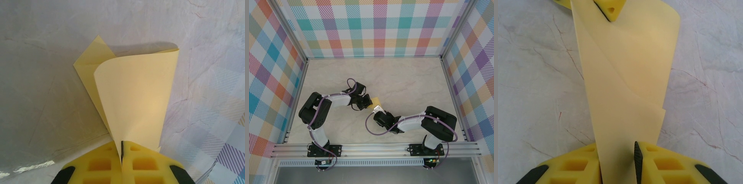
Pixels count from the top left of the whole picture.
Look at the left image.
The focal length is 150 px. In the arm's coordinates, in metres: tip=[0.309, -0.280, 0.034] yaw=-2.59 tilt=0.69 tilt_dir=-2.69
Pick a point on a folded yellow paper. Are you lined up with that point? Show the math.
Folded yellow paper: at (134, 103)
Where the gripper would land, going straight down: (109, 137)
Offset right in the picture ≈ 0.022 m
Offset up in the picture ≈ 0.018 m
Picture right, in the arm's axes = (cos(yaw), sin(yaw)) = (cos(-2.59), sin(-2.59)) = (-0.852, -0.524)
Picture up, in the arm's axes = (-sin(yaw), cos(yaw)) = (0.524, -0.852)
Move = offset right * picture right + offset up * picture up = 0.022 * (-0.852, -0.524) + 0.018 * (0.524, -0.852) = (-0.009, -0.027) m
New position = tip + move = (0.309, -0.280) + (-0.009, -0.027) = (0.300, -0.307) m
Length of the move = sqrt((-0.009)^2 + (-0.027)^2) = 0.028 m
Lined up (within 0.02 m)? 0.028 >= 0.02, so no
